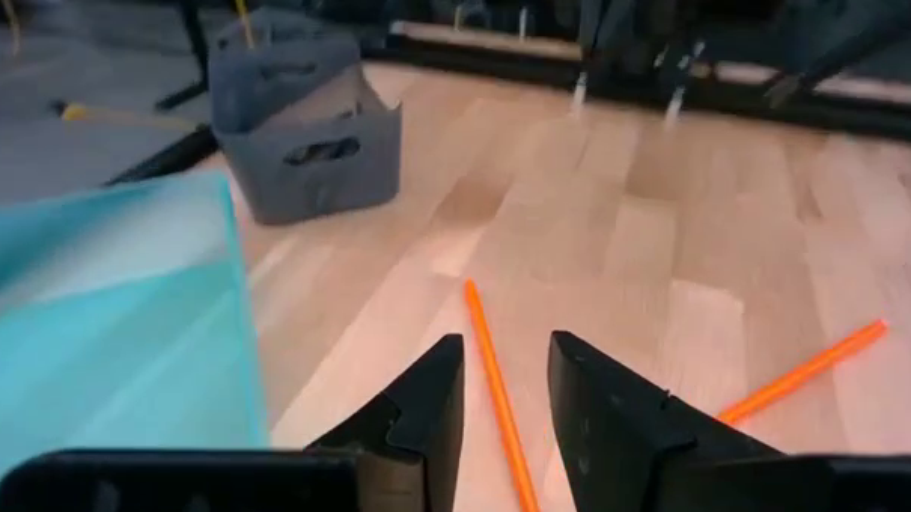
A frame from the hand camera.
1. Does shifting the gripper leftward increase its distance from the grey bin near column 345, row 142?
No
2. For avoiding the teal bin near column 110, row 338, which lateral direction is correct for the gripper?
Right
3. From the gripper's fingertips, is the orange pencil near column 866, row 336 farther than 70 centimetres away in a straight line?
No
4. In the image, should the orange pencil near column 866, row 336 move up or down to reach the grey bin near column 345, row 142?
Up
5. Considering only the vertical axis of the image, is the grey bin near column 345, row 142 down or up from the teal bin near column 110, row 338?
Up
